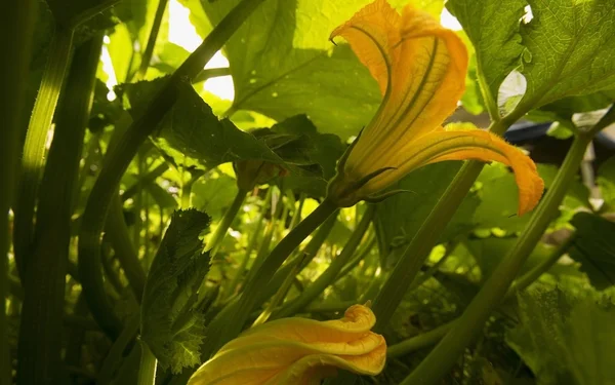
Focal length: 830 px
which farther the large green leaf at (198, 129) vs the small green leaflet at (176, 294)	large green leaf
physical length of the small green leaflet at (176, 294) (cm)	8
